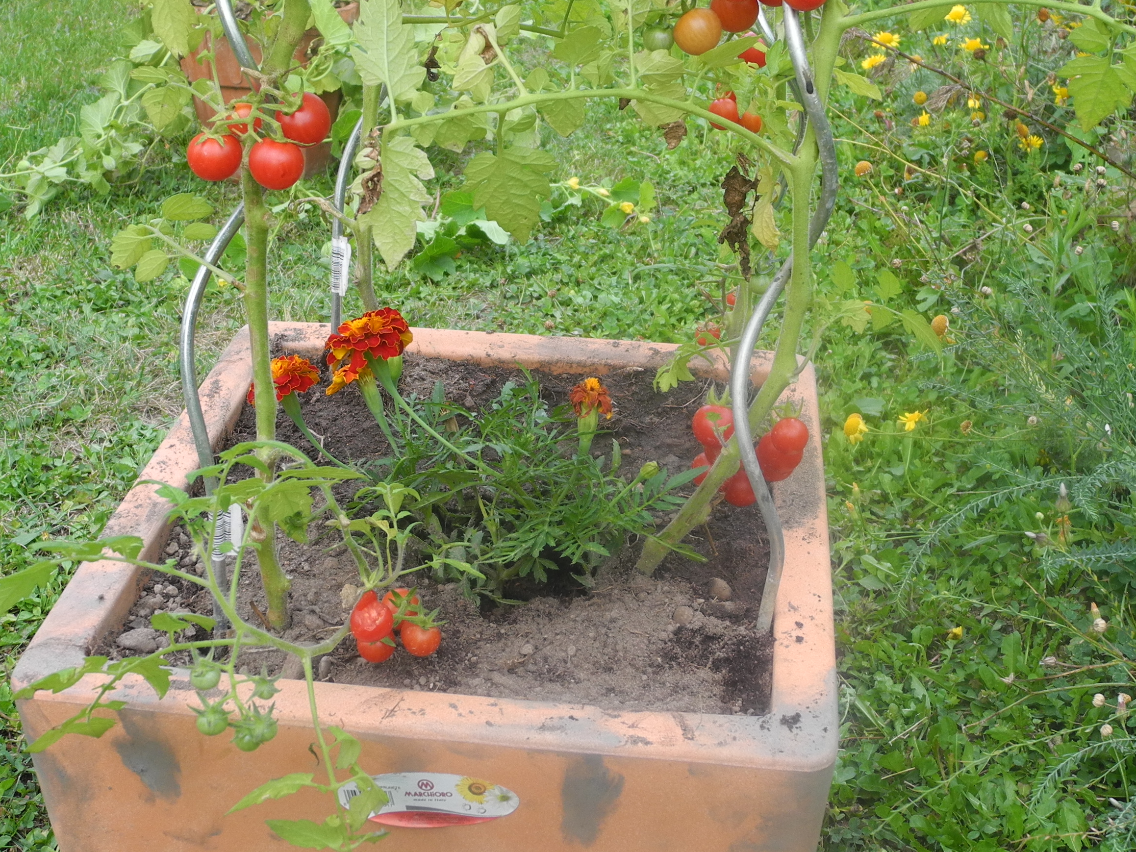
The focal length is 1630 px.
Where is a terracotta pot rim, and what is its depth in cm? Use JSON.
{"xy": [483, 715], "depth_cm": 84.6}
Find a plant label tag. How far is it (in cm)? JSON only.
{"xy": [437, 799], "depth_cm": 84.5}
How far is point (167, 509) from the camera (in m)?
0.99
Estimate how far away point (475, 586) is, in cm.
98.7
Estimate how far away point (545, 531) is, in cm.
96.4
